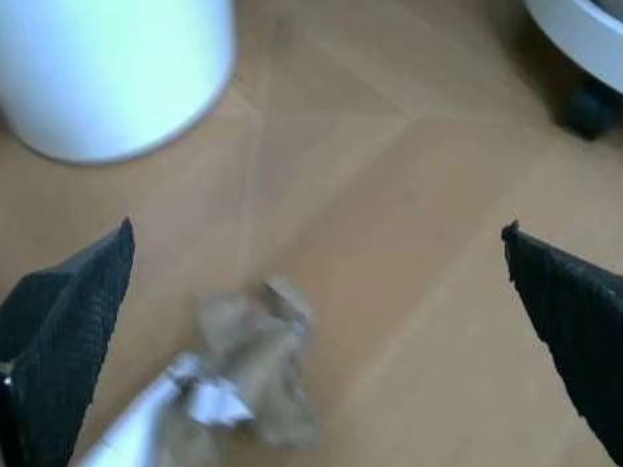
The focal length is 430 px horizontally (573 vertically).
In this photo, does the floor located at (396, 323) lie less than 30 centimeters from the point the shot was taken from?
No
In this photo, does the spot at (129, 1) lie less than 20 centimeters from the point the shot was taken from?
No
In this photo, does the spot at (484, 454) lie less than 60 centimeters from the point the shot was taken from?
Yes
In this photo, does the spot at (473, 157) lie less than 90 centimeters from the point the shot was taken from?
Yes
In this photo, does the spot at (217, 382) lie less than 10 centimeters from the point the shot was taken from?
No
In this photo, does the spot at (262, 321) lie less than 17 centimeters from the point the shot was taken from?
No
